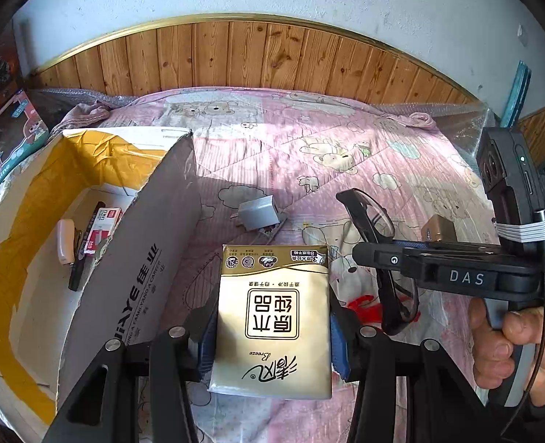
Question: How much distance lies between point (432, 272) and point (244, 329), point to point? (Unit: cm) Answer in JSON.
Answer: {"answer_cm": 10.3}

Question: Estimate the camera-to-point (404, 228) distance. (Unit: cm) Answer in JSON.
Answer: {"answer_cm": 31.2}

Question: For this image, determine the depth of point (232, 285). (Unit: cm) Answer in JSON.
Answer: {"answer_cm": 9.9}

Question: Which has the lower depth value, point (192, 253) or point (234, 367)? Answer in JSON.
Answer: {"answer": "point (234, 367)"}

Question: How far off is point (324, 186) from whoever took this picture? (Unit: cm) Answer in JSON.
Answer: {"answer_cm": 34.1}

